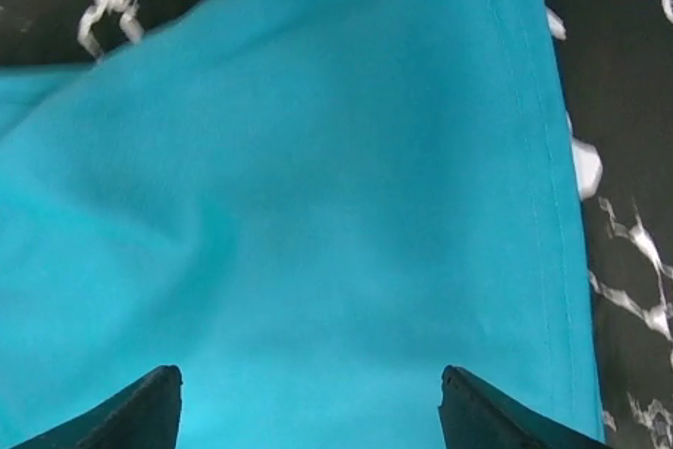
How far left or right should I steer the arm to line up with the cloth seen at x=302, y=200? Report lengths in millimeters. Answer: 2 to the left
How far is the cloth from me, looking through this camera? Report lengths in millimeters. Leave out the unit. Answer: 210
